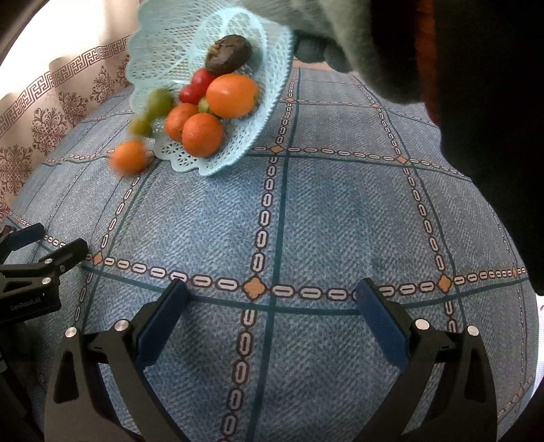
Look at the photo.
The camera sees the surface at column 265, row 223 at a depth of 14cm.
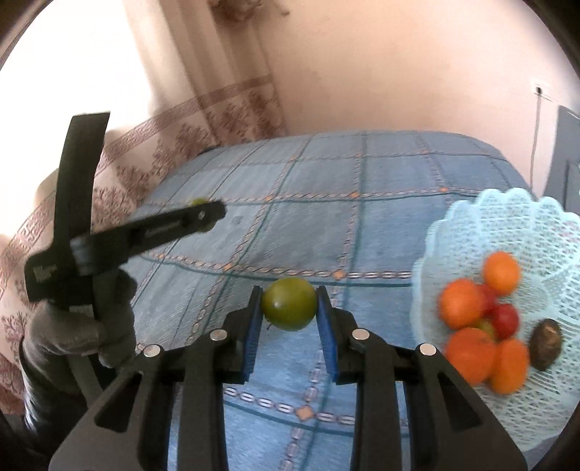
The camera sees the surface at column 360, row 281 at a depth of 20cm.
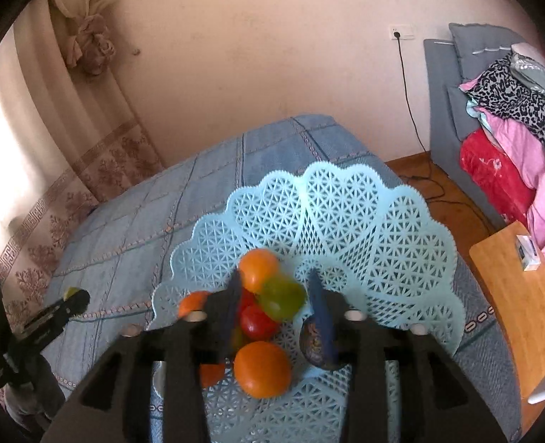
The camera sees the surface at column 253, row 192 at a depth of 21cm.
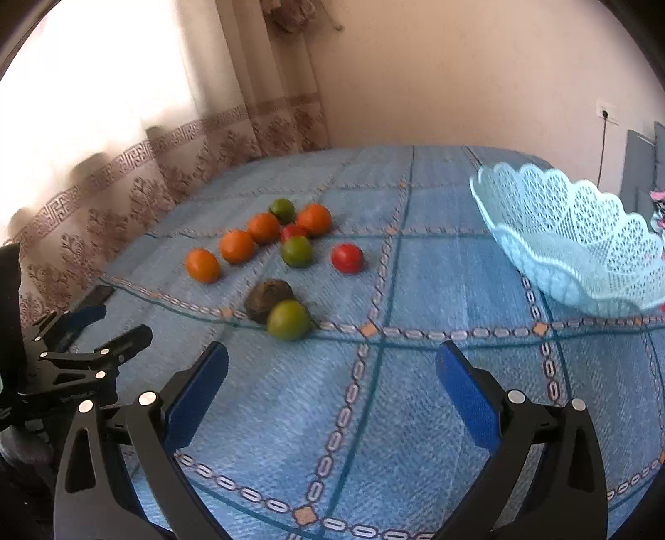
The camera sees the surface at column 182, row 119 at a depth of 51cm.
